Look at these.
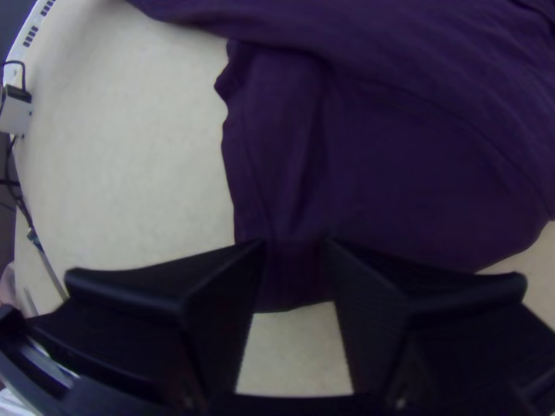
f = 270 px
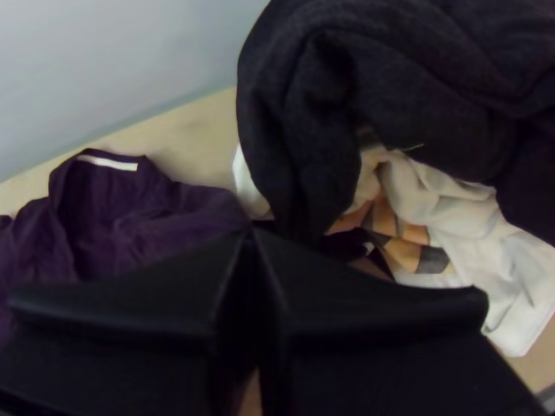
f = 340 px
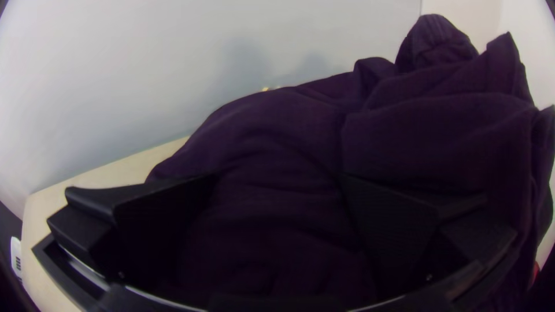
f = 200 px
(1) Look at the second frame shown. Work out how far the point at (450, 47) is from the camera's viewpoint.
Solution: Close to 0.094 m.
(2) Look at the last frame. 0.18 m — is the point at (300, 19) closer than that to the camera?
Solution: no
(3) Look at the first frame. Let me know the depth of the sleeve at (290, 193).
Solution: About 0.126 m.
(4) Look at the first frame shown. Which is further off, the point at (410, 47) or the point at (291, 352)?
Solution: The point at (291, 352), it's more distant.
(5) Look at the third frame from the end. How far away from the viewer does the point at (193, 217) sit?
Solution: Depth: 0.152 m.
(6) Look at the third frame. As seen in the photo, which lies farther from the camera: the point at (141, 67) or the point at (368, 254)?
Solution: It would be the point at (141, 67).
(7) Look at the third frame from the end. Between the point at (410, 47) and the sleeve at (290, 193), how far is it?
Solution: Estimated: 0.104 m.
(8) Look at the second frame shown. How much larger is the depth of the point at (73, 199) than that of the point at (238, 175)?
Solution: Around 0.141 m deeper.
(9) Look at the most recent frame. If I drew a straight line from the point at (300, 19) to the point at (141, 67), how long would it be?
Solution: ~0.283 m
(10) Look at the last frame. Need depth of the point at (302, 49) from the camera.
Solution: I'd estimate 0.352 m.
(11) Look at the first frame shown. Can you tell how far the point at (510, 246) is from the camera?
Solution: 0.102 m, roughly.
